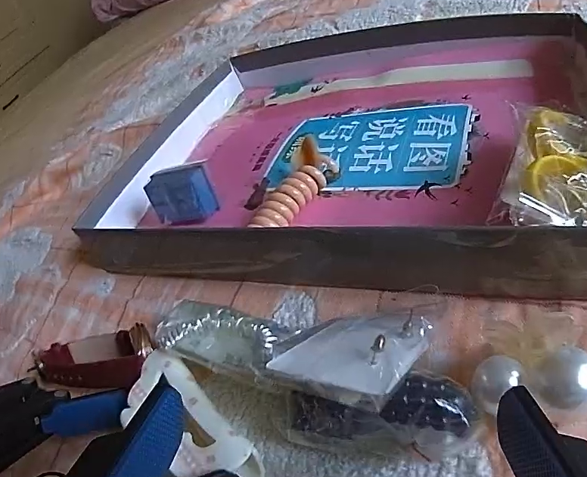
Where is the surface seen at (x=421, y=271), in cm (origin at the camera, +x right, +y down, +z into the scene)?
(5.1, 1.3, 18.1)

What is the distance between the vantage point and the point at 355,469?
0.154 meters

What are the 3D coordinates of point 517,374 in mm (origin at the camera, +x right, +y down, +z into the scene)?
(70, 43, 130)

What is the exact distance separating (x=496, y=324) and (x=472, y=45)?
237 mm

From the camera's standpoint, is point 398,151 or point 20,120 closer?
point 398,151

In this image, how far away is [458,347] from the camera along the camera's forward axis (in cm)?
16.9

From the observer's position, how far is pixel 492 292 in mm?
174

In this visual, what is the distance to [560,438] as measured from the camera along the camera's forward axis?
3.15 inches

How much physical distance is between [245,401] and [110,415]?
0.068 meters

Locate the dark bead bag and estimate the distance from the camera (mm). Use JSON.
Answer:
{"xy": [396, 418], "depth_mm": 139}

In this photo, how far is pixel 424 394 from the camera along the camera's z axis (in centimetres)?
13.7

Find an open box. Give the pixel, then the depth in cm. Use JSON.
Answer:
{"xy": [358, 265], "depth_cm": 19.3}

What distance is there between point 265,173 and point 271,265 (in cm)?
9.7

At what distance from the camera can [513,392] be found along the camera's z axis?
0.100 meters

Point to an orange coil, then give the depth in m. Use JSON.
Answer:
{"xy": [299, 198], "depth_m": 0.247}

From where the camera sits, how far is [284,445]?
171 millimetres

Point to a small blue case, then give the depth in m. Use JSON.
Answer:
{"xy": [181, 193], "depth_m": 0.277}

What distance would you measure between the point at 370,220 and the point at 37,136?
729 millimetres

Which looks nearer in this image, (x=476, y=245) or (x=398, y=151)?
(x=476, y=245)

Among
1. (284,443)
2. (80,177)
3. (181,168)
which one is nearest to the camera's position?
(284,443)

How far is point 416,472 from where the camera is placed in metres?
0.144
